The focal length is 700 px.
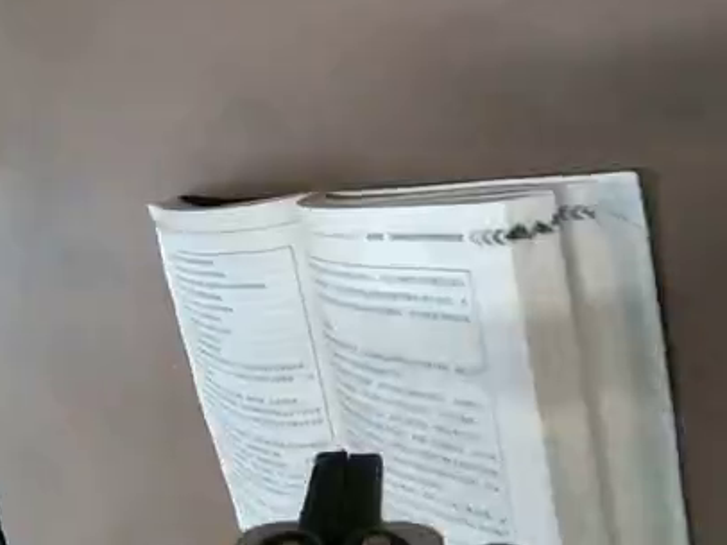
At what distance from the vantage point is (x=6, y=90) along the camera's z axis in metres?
0.650

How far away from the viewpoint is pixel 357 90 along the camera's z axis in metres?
0.312

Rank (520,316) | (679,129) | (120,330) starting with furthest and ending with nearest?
1. (120,330)
2. (520,316)
3. (679,129)

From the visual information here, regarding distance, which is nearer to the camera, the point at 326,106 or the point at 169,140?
the point at 326,106

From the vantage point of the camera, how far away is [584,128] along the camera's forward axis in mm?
236

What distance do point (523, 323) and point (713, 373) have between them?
0.066 metres

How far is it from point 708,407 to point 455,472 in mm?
102

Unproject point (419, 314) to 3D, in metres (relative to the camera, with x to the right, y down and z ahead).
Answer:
(0.022, 0.016, 0.270)

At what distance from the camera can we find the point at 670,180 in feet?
0.721

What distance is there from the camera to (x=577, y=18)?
0.226m

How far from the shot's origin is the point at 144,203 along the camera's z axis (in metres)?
0.505

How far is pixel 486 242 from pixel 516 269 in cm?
1.4

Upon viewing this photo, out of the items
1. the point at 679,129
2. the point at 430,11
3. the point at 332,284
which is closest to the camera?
the point at 679,129

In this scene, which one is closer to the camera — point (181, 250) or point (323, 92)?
point (323, 92)

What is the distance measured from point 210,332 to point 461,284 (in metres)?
0.189

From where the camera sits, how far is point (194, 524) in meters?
0.619

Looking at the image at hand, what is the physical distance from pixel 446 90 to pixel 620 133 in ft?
0.249

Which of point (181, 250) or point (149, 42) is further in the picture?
point (149, 42)

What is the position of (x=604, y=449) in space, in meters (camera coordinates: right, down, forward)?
(0.083, 0.061, 0.239)

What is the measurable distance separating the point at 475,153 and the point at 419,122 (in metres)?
0.031

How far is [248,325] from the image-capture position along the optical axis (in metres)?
0.367

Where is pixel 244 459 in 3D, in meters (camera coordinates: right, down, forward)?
(-0.069, 0.109, 0.412)

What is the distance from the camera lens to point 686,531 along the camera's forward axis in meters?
0.252
